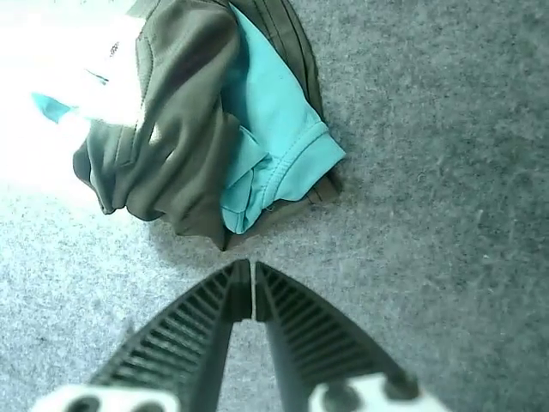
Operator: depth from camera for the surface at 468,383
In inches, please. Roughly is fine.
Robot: The depth of the surface at 468,383 is 10 inches.
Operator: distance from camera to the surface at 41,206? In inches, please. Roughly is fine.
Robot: Relative to the camera, the surface at 41,206 sits at a depth of 13 inches.
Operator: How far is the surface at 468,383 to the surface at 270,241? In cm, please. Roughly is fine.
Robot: distance from the surface at 468,383 to the surface at 270,241 is roughly 16 centimetres
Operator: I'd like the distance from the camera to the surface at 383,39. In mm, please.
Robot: In this image, the depth of the surface at 383,39 is roughly 269 millimetres.
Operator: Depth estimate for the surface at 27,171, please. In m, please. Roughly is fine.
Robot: The surface at 27,171 has a depth from the camera of 0.33 metres.
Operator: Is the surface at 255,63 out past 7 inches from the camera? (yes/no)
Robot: Yes.
